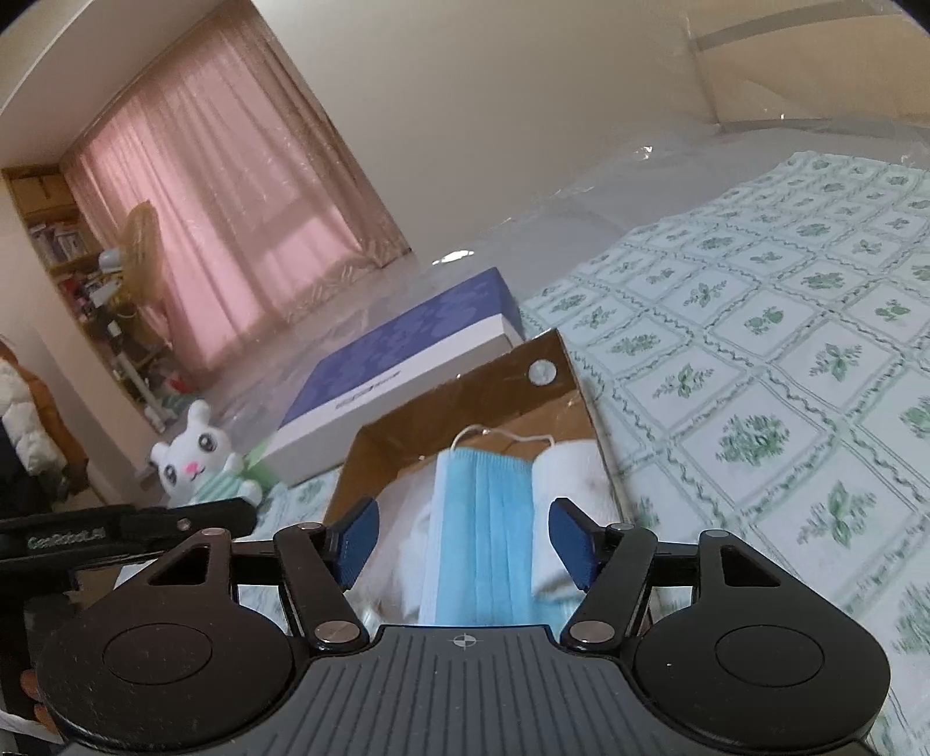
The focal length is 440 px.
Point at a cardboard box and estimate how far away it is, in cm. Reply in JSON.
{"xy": [499, 395], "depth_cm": 39.4}
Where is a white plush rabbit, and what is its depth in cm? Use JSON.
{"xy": [201, 455], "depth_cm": 51.1}
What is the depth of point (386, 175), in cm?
113.8
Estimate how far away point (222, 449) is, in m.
0.54
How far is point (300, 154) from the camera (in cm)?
167.2
